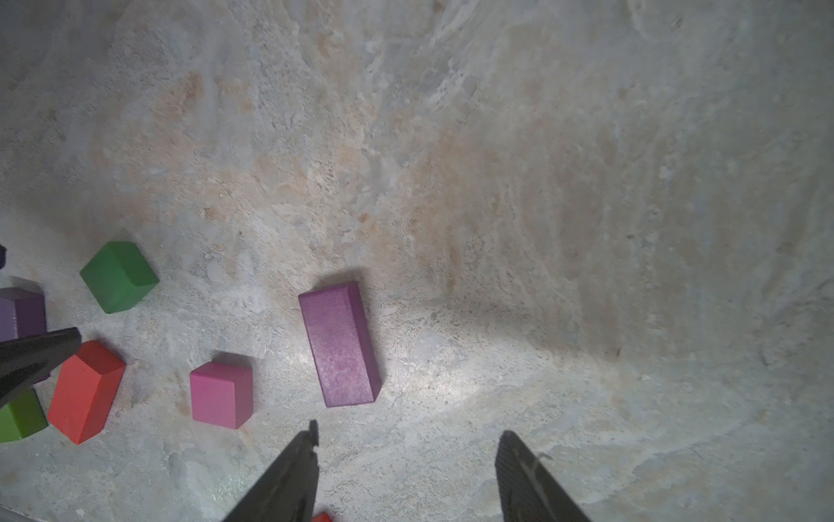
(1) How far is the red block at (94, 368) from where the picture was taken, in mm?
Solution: It's 189 mm away.
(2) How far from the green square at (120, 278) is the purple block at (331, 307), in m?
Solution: My estimate is 0.136 m.
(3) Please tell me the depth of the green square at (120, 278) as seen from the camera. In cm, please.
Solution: Its depth is about 17.5 cm.
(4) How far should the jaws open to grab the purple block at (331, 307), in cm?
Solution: 3.1 cm
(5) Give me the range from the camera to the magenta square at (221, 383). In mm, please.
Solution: The depth is 169 mm.
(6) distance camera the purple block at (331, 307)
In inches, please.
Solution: 5.9 in from the camera.
